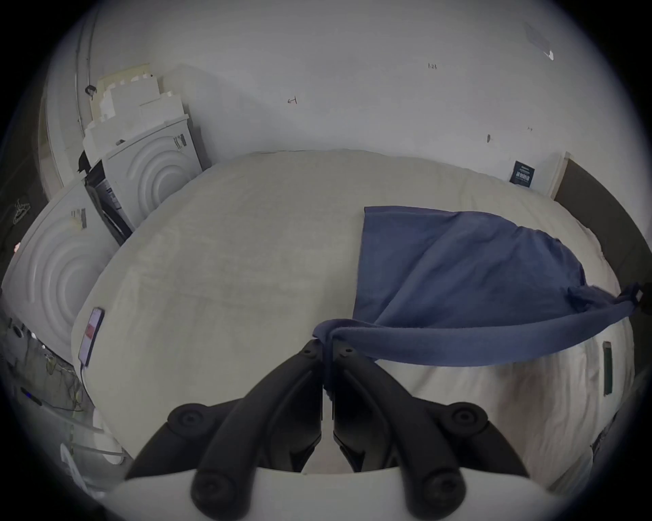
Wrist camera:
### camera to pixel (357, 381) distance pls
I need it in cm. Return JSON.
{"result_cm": 6.8}

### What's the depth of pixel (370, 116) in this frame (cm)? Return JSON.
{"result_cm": 70.7}

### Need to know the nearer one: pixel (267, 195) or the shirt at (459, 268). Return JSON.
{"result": "shirt at (459, 268)"}

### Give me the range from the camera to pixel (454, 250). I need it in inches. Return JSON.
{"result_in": 10.7}

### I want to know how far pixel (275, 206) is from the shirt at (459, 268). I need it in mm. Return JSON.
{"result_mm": 410}

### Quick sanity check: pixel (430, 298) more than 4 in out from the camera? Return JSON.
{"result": true}

